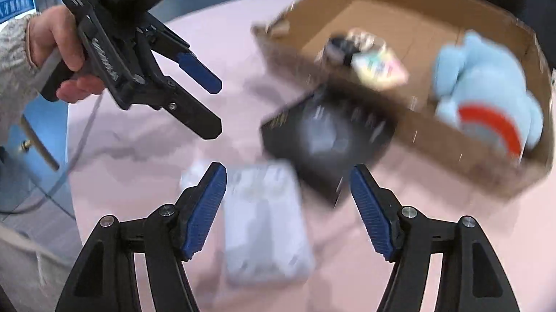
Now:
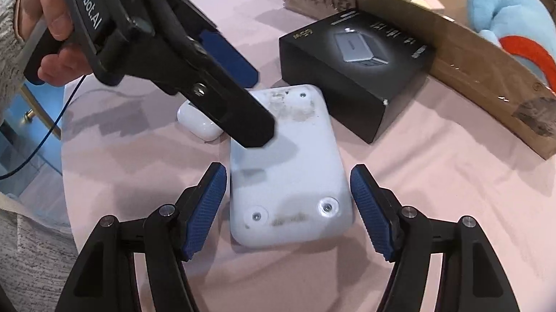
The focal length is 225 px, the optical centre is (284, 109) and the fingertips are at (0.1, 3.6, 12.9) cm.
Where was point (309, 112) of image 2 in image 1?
[283, 190]
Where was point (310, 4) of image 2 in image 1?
[289, 74]
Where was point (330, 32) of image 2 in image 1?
[301, 118]
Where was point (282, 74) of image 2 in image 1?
[264, 150]
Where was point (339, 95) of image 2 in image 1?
[309, 169]
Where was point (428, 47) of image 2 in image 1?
[387, 124]
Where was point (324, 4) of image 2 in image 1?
[300, 77]
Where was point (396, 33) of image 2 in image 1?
[359, 116]
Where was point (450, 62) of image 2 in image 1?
[410, 130]
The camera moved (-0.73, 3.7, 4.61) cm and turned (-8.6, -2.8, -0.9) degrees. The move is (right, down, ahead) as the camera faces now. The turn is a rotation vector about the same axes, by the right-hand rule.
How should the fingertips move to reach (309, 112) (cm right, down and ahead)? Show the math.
In image 1: (283, 190)
Lens distortion: too large to triangulate
Estimated depth ≈ 14.0 cm
Right of the camera = (x - centre x) · depth / focal length = (309 - 284) · 14.0 / 225 = 1.6 cm
Down from the camera = (y - centre y) · depth / focal length = (112 - 109) · 14.0 / 225 = 0.2 cm
Offset = (right, down, depth) - fingertips = (1.6, 0.2, 14.0) - (0.1, 3.6, 12.9) = (1.5, -3.4, 1.1) cm
Between the fingers? no
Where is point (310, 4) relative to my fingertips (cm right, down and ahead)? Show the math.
In image 1: (289, 74)
Lens distortion: too large to triangulate
Estimated depth ≈ 25.6 cm
Right of the camera ≈ 3.3 cm
Down from the camera ≈ -13.0 cm
Offset = (right, down, depth) - fingertips = (3.3, -13.0, 25.6) - (0.1, 3.6, 12.9) = (3.2, -16.6, 12.7) cm
Between the fingers? no
